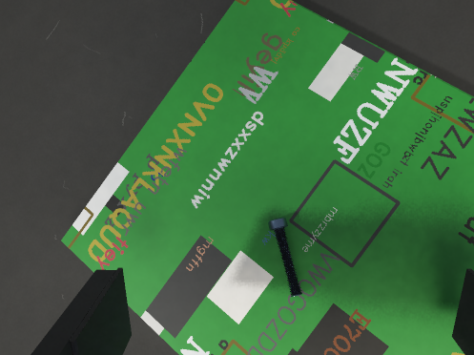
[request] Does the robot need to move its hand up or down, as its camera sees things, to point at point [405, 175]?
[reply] up
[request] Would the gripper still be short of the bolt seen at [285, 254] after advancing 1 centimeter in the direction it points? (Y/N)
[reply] Y
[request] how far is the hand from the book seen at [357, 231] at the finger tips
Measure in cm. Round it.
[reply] 3 centimeters
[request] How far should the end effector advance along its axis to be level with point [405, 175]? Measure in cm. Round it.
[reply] 3 centimeters
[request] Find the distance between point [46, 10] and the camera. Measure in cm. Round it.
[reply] 17 centimeters
